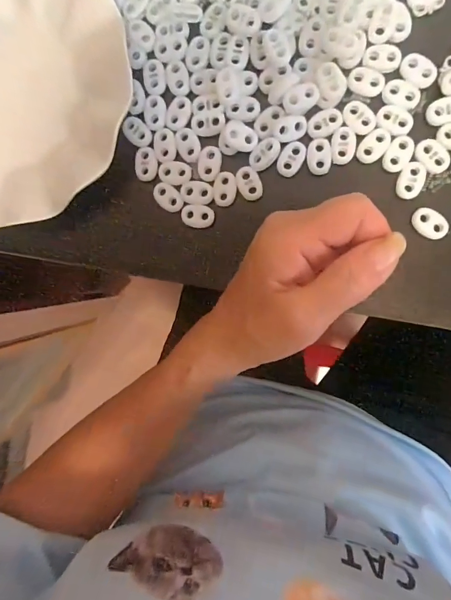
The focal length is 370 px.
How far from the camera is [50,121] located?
10.83 inches

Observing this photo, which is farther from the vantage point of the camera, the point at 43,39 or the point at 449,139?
the point at 43,39

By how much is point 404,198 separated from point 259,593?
0.244m

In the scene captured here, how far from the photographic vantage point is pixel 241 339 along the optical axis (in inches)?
7.80

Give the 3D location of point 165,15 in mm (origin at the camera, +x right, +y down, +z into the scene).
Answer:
(-40, -188, 245)

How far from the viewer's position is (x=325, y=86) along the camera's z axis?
0.227 m

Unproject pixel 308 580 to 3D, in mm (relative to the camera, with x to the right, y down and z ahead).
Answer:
(47, 159, 211)

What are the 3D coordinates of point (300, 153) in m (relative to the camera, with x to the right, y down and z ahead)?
(0.048, -0.095, 0.239)

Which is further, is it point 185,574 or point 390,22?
point 390,22

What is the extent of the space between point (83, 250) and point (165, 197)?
0.095 metres

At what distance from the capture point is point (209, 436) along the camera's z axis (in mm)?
302

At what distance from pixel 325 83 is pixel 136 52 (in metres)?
0.127

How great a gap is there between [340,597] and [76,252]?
0.288 metres

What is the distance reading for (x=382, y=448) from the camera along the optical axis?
338 mm

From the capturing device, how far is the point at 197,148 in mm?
248

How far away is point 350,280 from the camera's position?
16.9cm

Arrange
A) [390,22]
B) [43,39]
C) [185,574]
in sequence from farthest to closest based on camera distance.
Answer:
1. [43,39]
2. [390,22]
3. [185,574]

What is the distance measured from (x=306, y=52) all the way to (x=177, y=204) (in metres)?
0.125

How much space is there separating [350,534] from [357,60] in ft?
1.008

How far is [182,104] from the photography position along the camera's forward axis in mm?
248

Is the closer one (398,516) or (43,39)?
(43,39)

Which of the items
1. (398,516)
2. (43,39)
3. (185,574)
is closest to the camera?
(185,574)

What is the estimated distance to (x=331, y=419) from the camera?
1.118ft
